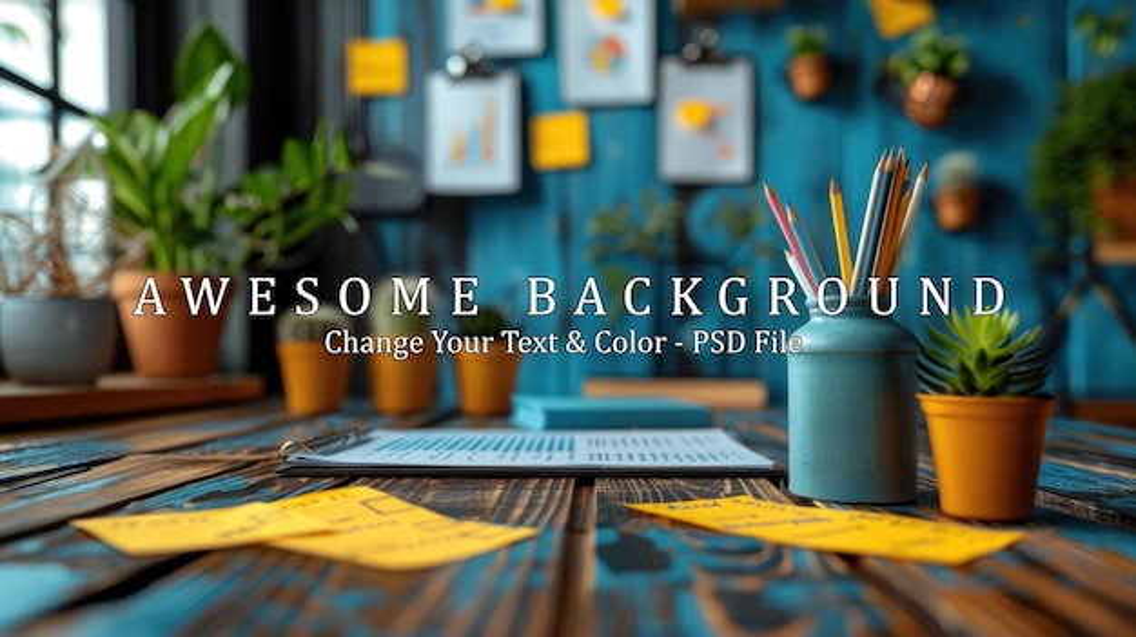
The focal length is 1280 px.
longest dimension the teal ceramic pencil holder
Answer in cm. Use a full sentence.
In the real world, the longest dimension of the teal ceramic pencil holder is about 11.2 cm.
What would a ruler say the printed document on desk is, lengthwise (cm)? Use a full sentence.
At full length, the printed document on desk measures close to 33.3 cm.
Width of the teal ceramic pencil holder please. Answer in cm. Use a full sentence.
The width of the teal ceramic pencil holder is 7.0 cm.
